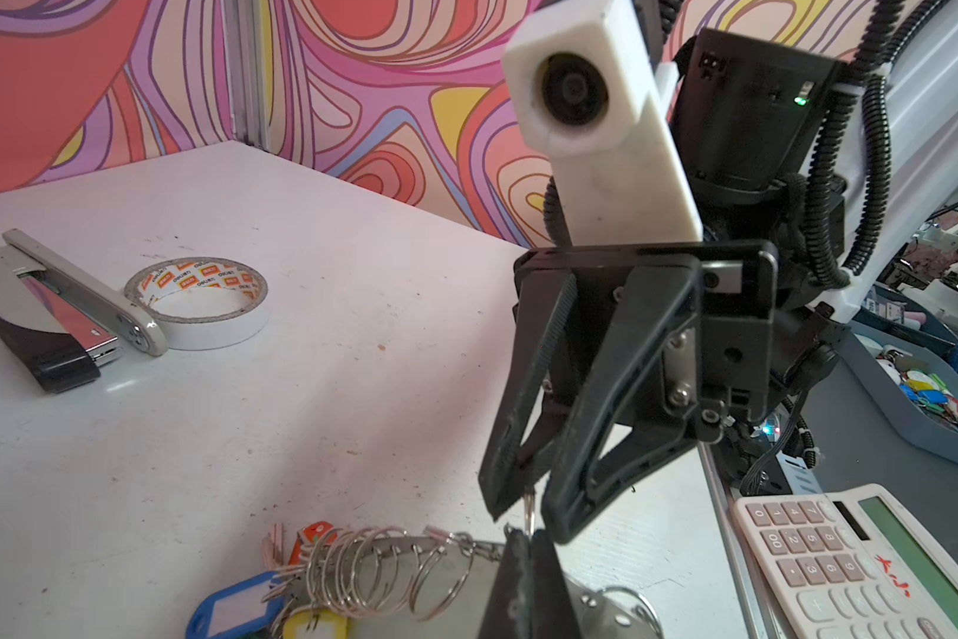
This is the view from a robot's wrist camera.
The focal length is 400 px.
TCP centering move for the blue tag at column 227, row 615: Left: 0.137 m; down: 0.104 m.
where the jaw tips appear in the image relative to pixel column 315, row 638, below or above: Above.
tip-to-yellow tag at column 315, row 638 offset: Left: 0.084 m; down: 0.087 m; forward: 0.030 m.
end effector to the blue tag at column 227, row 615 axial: 0.049 m.
